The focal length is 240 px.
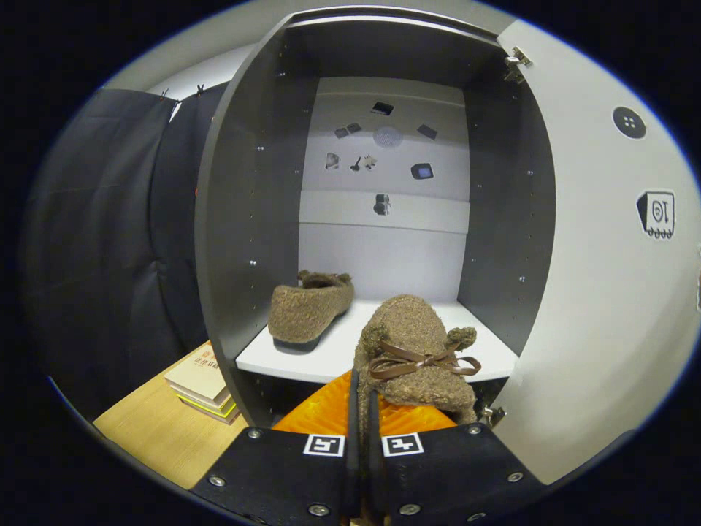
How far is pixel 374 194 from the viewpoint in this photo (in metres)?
0.443

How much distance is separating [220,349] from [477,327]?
14.02 inches

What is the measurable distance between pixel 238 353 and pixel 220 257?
122 millimetres

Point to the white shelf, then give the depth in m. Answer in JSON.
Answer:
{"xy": [340, 343], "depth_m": 0.281}

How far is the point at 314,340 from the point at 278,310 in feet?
0.208

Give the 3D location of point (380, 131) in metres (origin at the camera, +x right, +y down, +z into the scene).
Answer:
(0.059, -0.315, 0.426)

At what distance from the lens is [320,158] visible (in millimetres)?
441

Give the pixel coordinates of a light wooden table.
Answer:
(157, 431)

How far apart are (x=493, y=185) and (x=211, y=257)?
1.344 feet

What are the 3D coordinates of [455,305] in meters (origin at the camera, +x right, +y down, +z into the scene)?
(0.213, 0.097, 0.446)

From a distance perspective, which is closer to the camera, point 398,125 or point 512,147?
point 512,147

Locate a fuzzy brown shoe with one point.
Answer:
(416, 351)

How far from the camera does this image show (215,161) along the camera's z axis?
17.0 cm

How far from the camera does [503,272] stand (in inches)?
11.62

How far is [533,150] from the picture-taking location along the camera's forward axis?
19.8 cm

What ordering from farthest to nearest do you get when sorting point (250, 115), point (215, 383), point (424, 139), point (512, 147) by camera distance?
1. point (424, 139)
2. point (215, 383)
3. point (512, 147)
4. point (250, 115)

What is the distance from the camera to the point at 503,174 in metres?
0.288

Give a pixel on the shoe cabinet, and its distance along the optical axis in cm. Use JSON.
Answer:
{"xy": [245, 220], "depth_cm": 24.6}

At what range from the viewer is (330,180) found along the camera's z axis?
44.6cm

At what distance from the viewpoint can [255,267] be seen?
0.926 ft

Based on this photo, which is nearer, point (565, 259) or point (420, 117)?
point (565, 259)
